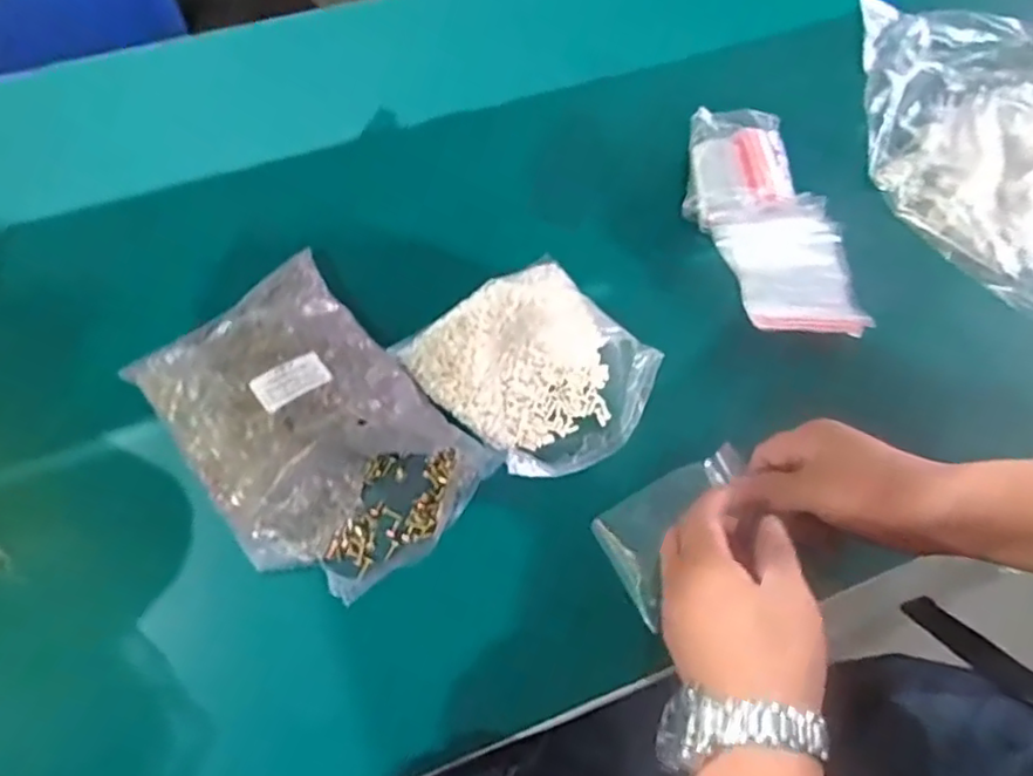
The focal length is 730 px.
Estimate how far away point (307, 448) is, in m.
0.495
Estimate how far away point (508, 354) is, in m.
0.543
